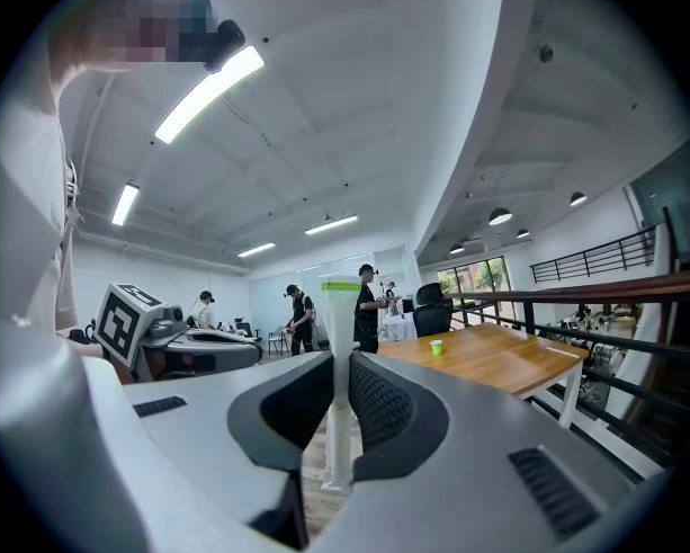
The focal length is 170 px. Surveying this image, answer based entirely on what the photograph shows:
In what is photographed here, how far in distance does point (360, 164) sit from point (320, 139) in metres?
1.029

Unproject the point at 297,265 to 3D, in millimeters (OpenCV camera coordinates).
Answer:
(-1465, -347, 5162)

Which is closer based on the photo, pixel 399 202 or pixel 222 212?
pixel 222 212

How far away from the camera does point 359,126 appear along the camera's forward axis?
87.16 inches

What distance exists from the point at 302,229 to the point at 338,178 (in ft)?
6.793

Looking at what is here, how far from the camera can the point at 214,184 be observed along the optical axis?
8.939 ft

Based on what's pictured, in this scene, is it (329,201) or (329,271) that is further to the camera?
(329,271)

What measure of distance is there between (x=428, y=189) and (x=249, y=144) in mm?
2932

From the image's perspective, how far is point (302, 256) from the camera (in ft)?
16.893

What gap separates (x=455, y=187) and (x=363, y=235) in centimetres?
320.4

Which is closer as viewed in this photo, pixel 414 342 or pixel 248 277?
pixel 414 342

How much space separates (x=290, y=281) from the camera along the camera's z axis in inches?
203.79

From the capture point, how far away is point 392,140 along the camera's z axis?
252.2cm

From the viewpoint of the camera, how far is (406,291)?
4438mm

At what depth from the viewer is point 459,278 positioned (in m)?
6.158

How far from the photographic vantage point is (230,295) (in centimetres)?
506.3

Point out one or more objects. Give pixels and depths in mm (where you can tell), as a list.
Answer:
- small cup [436, 347]: 951 mm
- pale straw [340, 383]

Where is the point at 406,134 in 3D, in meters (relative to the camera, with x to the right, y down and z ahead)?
(0.991, -2.279, 2.164)
